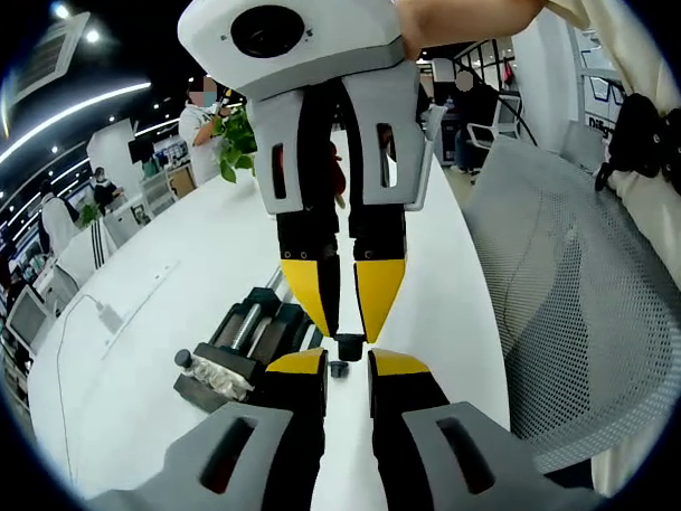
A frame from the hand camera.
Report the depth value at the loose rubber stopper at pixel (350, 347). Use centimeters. About 12 centimeters
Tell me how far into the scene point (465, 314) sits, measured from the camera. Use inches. About 9 inches
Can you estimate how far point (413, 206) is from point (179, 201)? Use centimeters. About 124 centimeters
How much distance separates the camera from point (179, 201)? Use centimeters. About 97 centimeters
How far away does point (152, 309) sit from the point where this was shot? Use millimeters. About 326 millimeters
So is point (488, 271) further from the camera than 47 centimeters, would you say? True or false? False
